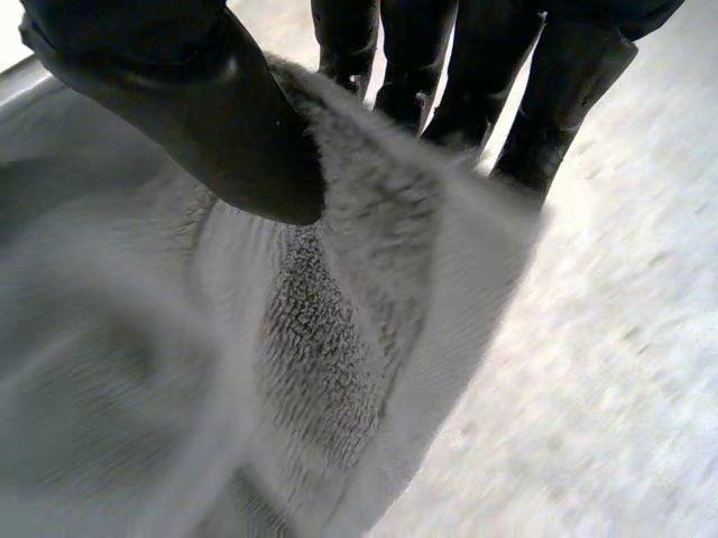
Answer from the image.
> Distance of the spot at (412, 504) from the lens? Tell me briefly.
The spot at (412, 504) appears at a camera distance of 0.509 m.
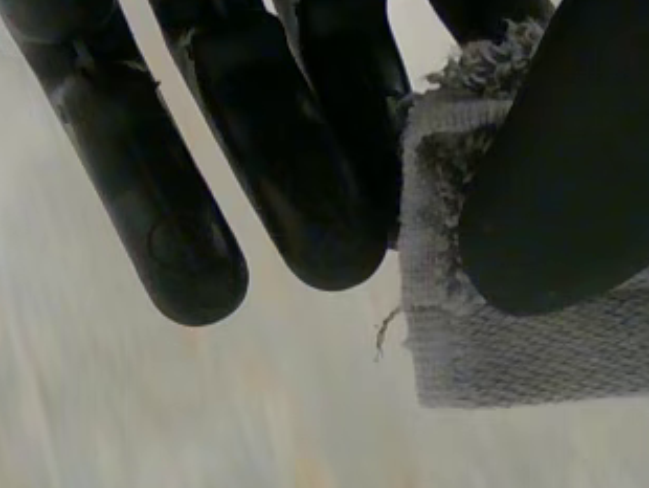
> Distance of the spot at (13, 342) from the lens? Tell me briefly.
The spot at (13, 342) appears at a camera distance of 0.612 m.
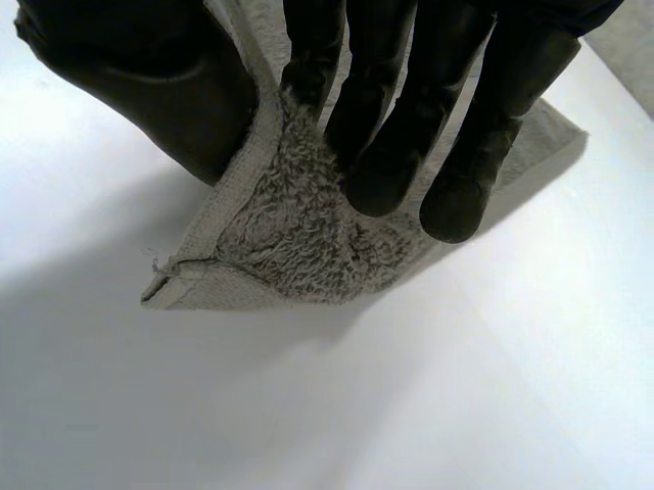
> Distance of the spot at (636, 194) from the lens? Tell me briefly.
The spot at (636, 194) appears at a camera distance of 0.473 m.
